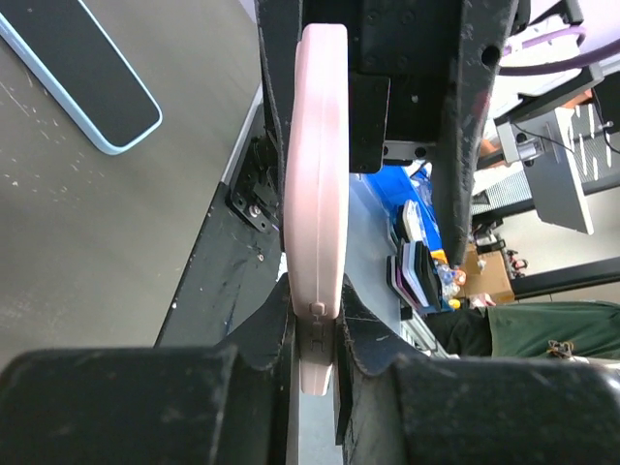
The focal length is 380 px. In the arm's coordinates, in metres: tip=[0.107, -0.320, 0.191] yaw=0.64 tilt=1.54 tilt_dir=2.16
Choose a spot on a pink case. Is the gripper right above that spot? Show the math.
Pink case: at (317, 165)
Spot straight below the gripper: (71, 358)
Error right in the picture ≈ -0.067 m (measured in the arm's xy plane; from this camera angle, the point appears right of the landing spot)
Error up in the picture ≈ -0.018 m (measured in the arm's xy plane; from this camera angle, the point appears above the landing spot)
Picture right, in the arm's axes = (cos(yaw), sin(yaw)) = (cos(0.64), sin(0.64)) = (0.802, 0.597)
Picture up, in the arm's axes = (-sin(yaw), cos(yaw)) = (-0.597, 0.802)
Move = error right * picture right + error up * picture up = -0.067 * (0.802, 0.597) + (-0.018) * (-0.597, 0.802) = (-0.043, -0.054) m
New position = tip + move = (0.107, -0.320) + (-0.043, -0.054) = (0.064, -0.374) m
Distance to move = sqrt((-0.043)^2 + (-0.054)^2) = 0.069 m
Lined up (within 0.02 m)? 0.069 >= 0.02, so no
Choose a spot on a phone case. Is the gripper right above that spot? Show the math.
Phone case: at (56, 89)
Spot straight below the gripper: (71, 358)
Error right in the picture ≈ -0.086 m
Error up in the picture ≈ 0.159 m
Picture right, in the arm's axes = (cos(yaw), sin(yaw)) = (cos(0.64), sin(0.64)) = (0.802, 0.597)
Picture up, in the arm's axes = (-sin(yaw), cos(yaw)) = (-0.597, 0.802)
Move = error right * picture right + error up * picture up = -0.086 * (0.802, 0.597) + 0.159 * (-0.597, 0.802) = (-0.164, 0.076) m
New position = tip + move = (0.107, -0.320) + (-0.164, 0.076) = (-0.057, -0.244) m
Distance to move = sqrt((-0.164)^2 + 0.076^2) = 0.181 m
Lined up (within 0.02 m)? 0.181 >= 0.02, so no
